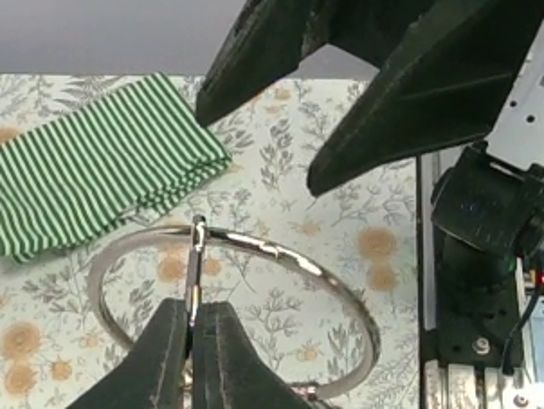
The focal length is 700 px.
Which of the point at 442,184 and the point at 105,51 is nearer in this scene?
the point at 442,184

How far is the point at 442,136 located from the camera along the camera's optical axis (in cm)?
24.0

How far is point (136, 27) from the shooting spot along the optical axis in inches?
34.88

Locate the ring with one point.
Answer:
(366,327)

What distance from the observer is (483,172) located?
55.6 centimetres

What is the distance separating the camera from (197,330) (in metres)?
0.120

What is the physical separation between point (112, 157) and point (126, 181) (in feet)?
0.144

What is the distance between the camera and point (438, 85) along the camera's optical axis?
224 mm

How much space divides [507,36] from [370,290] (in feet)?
1.514

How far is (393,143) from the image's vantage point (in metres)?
0.228

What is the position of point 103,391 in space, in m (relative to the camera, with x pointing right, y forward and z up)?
(-0.022, 0.090, -0.025)

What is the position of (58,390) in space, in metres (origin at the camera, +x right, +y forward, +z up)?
(-0.192, 0.611, -0.168)

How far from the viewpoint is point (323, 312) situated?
0.653 meters

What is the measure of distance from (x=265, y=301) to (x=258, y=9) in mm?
465

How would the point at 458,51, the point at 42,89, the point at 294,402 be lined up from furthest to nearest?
the point at 42,89 > the point at 458,51 > the point at 294,402

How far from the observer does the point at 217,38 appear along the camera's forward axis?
2.925 feet

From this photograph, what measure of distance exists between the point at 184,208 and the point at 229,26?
266 mm

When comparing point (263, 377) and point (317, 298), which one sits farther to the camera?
point (317, 298)
